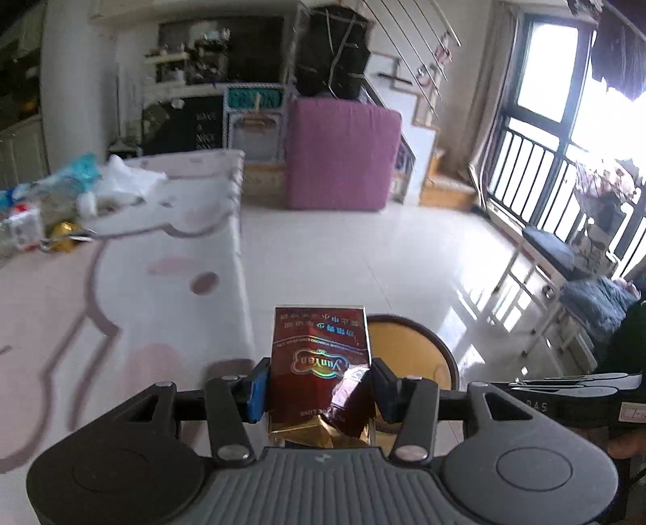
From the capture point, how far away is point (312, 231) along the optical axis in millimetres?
1770

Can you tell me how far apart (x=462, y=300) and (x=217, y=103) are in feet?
6.247

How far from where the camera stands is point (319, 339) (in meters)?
0.138

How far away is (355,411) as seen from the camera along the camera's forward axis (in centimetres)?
11.7

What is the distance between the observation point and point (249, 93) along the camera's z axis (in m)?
1.557

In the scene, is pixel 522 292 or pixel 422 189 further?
pixel 422 189

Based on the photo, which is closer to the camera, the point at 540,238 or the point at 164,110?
the point at 540,238

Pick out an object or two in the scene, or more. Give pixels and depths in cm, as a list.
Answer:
- crumpled cigarette pack (319, 364): 12.8 cm

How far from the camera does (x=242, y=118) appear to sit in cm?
165.5

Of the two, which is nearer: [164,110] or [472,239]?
[164,110]

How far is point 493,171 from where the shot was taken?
2.295 m

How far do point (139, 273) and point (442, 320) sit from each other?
132.9 centimetres

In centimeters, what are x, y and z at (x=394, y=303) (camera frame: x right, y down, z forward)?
(33.9, 6.8, 139.1)

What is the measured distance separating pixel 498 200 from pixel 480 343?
5.673 ft

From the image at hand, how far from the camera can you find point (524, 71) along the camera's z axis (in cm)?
164.0

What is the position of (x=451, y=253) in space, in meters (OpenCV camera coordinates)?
(0.844, -0.231, 1.839)

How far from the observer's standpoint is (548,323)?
1.070 m

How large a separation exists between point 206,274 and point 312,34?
6.092 feet
